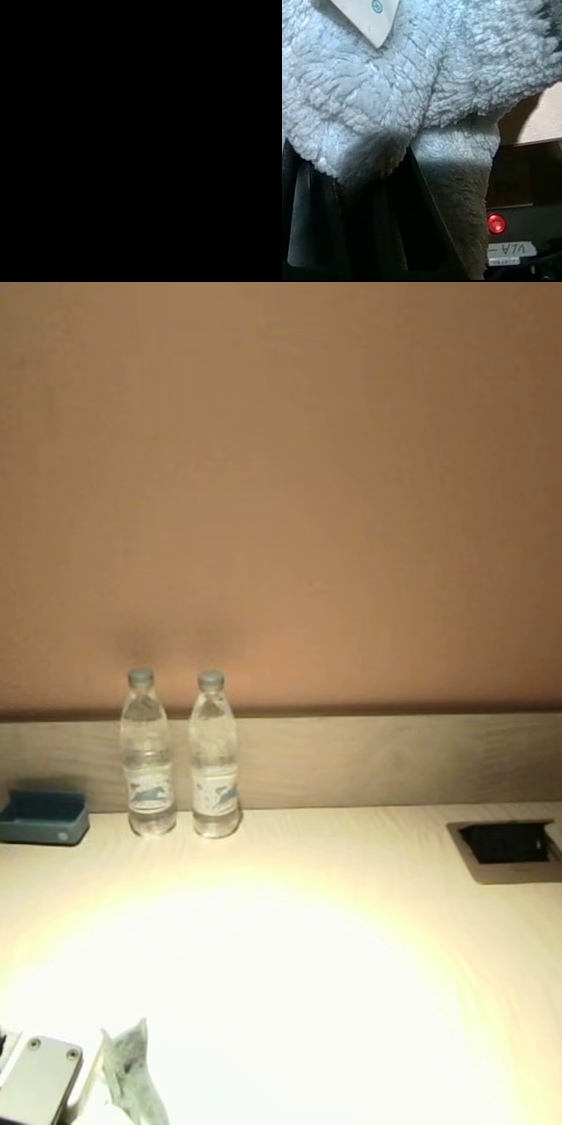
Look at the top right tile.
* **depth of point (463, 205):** 12.8 cm
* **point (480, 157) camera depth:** 13.5 cm
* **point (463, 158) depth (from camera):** 13.1 cm
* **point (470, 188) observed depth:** 13.1 cm
